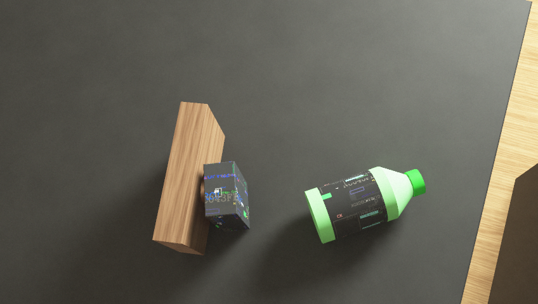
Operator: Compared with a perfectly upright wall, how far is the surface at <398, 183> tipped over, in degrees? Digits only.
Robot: 54
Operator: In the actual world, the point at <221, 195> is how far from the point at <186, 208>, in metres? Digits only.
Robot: 0.04
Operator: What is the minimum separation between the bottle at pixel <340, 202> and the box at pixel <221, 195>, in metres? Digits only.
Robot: 0.07
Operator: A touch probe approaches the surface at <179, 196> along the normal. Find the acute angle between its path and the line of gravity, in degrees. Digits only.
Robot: 0
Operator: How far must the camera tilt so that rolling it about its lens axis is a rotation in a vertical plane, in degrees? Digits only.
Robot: 71
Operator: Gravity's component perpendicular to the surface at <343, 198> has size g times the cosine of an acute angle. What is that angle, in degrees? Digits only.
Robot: 6
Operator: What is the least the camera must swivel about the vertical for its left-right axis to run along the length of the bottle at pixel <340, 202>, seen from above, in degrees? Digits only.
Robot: 18
